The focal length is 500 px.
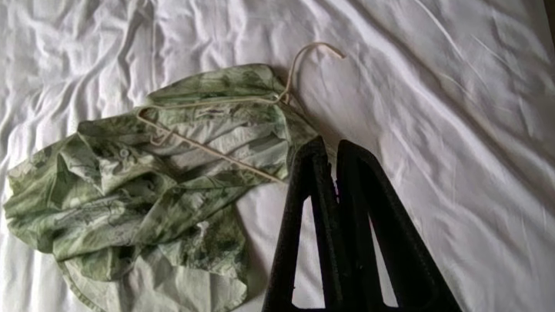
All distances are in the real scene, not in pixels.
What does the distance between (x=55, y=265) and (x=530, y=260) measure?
2.268 ft

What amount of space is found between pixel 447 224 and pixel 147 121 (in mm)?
467

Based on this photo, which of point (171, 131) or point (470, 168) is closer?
point (470, 168)

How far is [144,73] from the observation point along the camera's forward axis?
83.5cm

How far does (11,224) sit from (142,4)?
1.390ft

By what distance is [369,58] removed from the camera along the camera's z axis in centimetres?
72.8

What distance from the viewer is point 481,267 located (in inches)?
23.91

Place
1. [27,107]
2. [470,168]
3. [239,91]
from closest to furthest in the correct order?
[470,168], [239,91], [27,107]

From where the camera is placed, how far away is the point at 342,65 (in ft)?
2.42

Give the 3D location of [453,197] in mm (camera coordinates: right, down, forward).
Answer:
(232, 55, 640)

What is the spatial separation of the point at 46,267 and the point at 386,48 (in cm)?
62.5

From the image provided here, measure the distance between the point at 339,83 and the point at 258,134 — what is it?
0.14 m

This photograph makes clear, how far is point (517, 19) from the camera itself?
69.0 centimetres

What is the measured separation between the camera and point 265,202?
0.71 meters

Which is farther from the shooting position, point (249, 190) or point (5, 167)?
point (5, 167)

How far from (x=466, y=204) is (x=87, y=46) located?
683 millimetres

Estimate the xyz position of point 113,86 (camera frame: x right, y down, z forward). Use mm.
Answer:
(-277, -117, 845)

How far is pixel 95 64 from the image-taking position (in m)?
0.87

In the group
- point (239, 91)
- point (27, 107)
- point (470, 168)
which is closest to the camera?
point (470, 168)

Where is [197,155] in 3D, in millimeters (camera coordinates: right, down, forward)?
(-119, 0, 736)

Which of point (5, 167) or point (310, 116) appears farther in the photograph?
point (5, 167)

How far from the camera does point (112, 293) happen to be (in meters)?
0.73

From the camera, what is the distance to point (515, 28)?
0.69 m
